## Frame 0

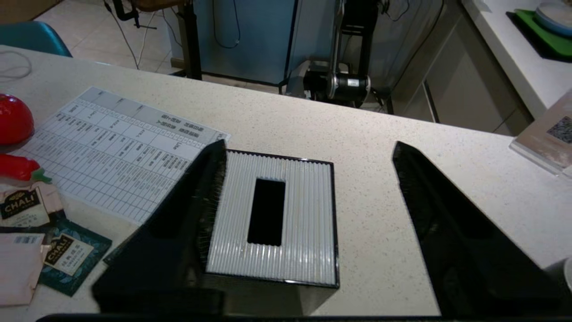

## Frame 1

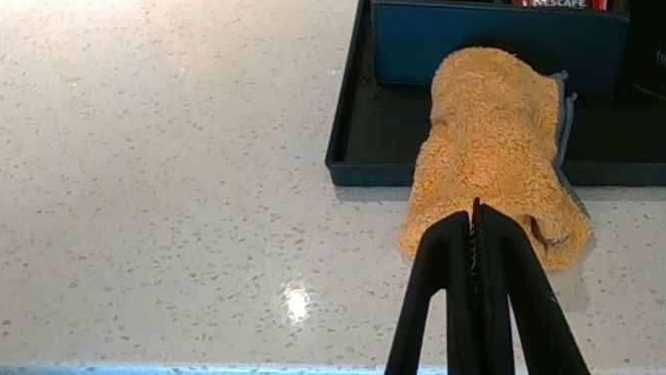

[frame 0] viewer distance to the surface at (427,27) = 1.5m
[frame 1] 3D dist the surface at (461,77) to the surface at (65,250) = 0.2m
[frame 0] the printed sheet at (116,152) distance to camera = 0.5m
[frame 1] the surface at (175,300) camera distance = 0.3m
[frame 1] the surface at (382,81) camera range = 0.4m
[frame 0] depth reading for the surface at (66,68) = 0.6m
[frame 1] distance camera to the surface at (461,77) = 0.3m
